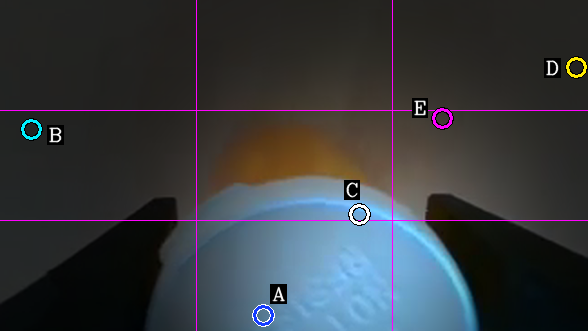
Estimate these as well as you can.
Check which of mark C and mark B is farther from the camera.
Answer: mark B
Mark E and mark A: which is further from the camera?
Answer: mark E
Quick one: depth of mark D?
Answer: 14 centimetres
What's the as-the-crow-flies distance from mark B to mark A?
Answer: 9 centimetres
